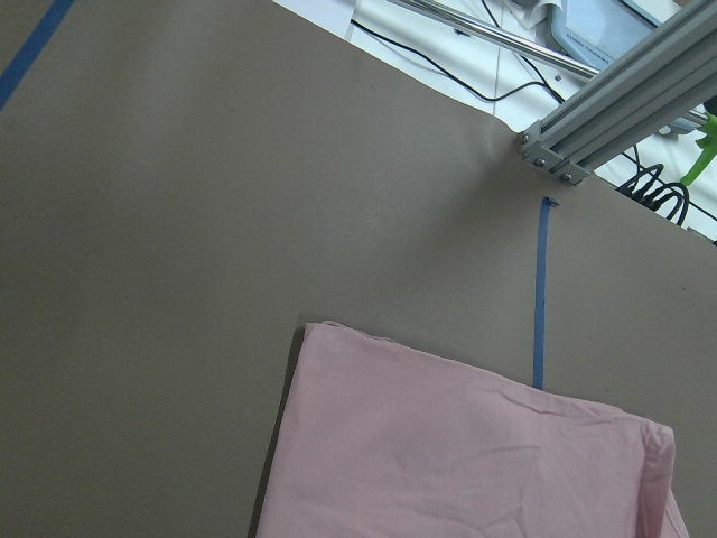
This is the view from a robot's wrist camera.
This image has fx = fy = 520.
Tell me which of point (670, 433) and point (34, 207) sits nearer to the lens. point (34, 207)
Could you work out the distance between point (670, 433) and point (562, 139)? In centimeters, please. Digits only. 26.5
Determine whether point (557, 109) is positioned at a distance of less than 58 centimetres from the camera. Yes or no? yes
distance camera point (14, 43)
In centimeters, please. Digits only. 31.1
